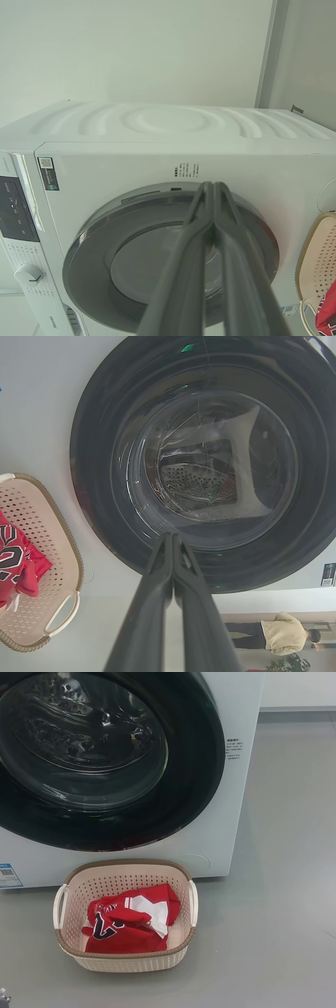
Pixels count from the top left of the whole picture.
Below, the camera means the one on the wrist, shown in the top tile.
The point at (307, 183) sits 17.4 inches from the camera.
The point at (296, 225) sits 18.6 inches from the camera.
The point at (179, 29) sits 37.4 inches from the camera.
